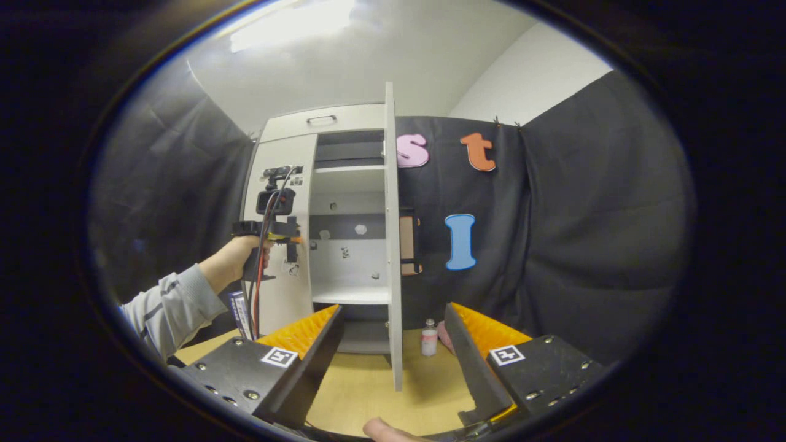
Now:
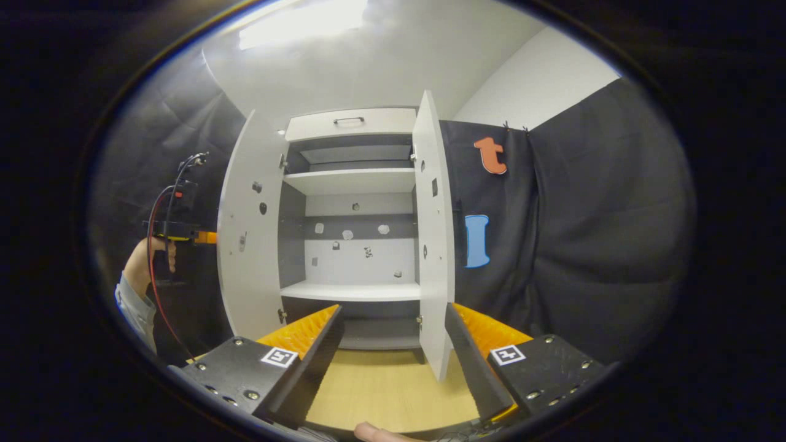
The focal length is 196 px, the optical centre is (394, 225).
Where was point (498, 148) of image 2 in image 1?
[487, 144]
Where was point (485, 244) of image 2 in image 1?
[471, 245]
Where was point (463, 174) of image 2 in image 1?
[447, 172]
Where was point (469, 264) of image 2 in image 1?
[453, 266]
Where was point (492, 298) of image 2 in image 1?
[479, 302]
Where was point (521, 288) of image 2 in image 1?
[510, 292]
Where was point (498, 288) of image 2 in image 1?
[485, 292]
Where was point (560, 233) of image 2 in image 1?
[553, 234]
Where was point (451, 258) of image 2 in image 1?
[399, 263]
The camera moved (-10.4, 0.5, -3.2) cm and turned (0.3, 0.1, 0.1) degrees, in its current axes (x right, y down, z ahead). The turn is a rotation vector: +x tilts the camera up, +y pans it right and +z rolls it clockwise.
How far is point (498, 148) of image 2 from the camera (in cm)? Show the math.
Match in image 1: (487, 144)
Lens distortion: too large to triangulate
Depth by eye ≈ 103.0 cm
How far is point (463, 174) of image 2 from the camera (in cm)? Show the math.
Match in image 1: (447, 172)
Lens distortion: too large to triangulate
Depth by eye ≈ 102.0 cm
